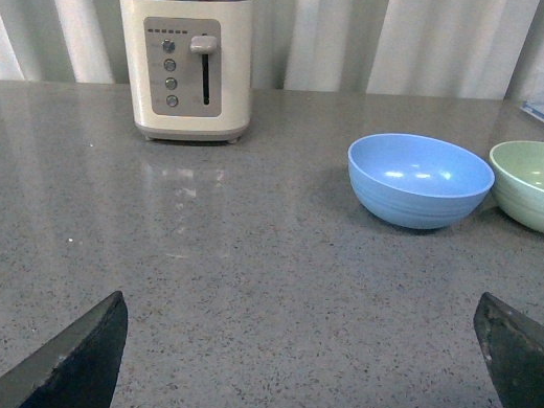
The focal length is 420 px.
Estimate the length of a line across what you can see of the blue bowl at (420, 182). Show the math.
Physical size ≈ 11.4 cm
Edge pixels: (349, 170), (485, 193)
Size in the image = √((485 - 349)² + (193 - 170)²) = 138 px
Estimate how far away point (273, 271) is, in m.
0.337
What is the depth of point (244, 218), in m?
0.402
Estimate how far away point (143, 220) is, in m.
0.392
